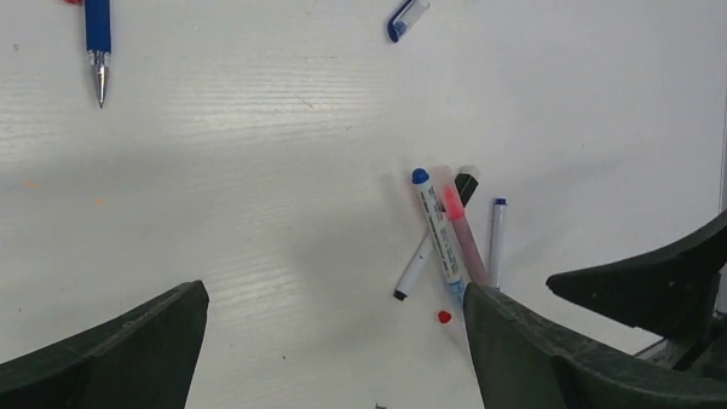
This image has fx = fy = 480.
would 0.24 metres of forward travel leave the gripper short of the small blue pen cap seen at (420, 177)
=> no
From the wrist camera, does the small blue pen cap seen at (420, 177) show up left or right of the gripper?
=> right
